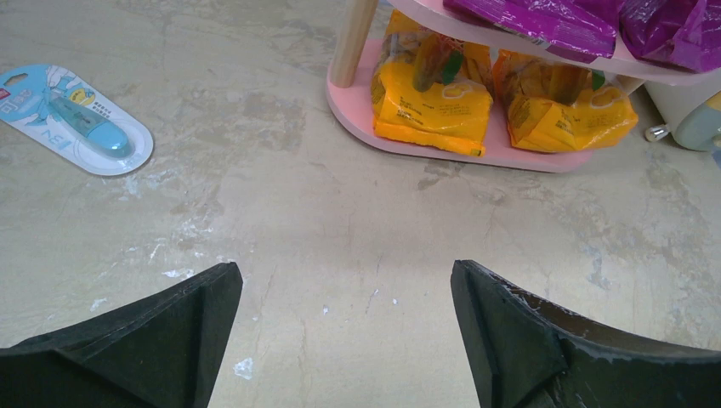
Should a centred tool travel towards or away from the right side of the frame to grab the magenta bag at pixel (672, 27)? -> towards
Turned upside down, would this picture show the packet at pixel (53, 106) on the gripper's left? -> no
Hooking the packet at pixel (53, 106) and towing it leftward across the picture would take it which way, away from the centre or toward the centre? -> away from the centre
